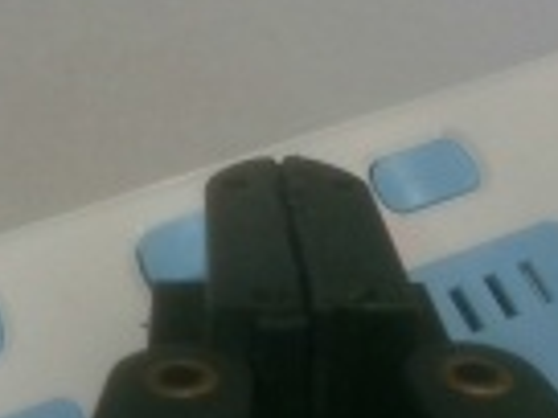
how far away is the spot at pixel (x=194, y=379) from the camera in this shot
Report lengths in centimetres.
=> 7.2
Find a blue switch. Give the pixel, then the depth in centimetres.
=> (x=178, y=247), 14.5 centimetres
